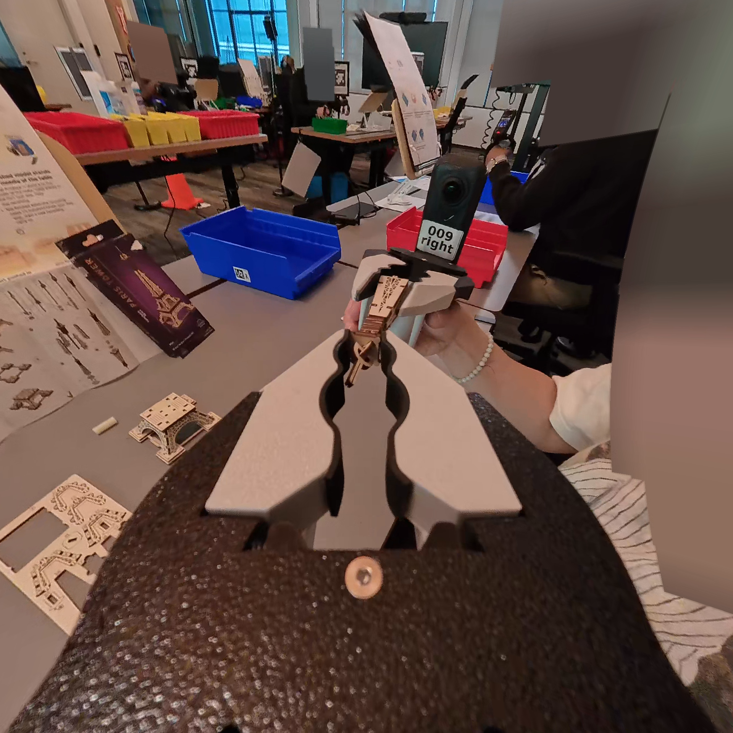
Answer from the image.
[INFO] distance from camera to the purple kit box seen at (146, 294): 496 millimetres.
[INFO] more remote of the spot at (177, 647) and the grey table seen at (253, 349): The grey table seen at (253, 349).
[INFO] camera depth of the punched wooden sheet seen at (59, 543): 313 millimetres.
